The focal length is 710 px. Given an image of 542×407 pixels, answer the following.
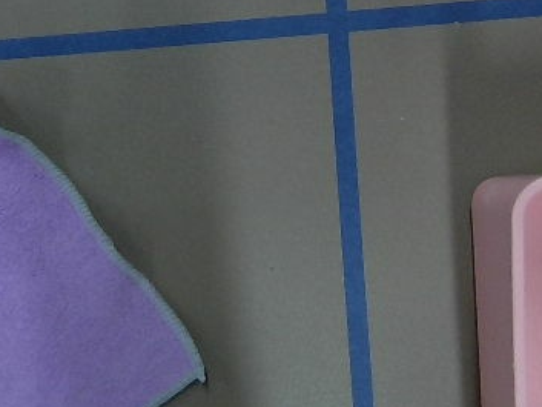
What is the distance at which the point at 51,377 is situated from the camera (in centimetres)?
36.4

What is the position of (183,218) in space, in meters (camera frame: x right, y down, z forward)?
(-0.044, 0.007, 0.355)

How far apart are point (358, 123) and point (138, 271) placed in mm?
131

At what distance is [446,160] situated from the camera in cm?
34.5

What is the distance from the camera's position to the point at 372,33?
0.340 meters

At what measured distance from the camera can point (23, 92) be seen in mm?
352

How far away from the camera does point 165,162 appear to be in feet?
1.154

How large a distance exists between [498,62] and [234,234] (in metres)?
0.153

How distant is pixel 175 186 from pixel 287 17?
0.100m

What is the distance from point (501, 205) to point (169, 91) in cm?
16.7

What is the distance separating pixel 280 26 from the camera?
0.341 meters

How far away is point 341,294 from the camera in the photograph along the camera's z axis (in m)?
0.355

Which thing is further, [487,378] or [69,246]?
[69,246]

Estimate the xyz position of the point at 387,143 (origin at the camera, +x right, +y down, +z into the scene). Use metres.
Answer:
(0.057, -0.029, 0.345)

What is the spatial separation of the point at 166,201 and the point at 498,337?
16.5 centimetres

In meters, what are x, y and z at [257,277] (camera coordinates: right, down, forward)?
(-0.007, 0.036, 0.356)

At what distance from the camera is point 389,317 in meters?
0.355

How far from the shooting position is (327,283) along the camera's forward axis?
35.4cm

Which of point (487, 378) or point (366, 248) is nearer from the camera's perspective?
point (487, 378)

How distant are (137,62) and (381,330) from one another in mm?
179

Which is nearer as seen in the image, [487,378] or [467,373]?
[487,378]
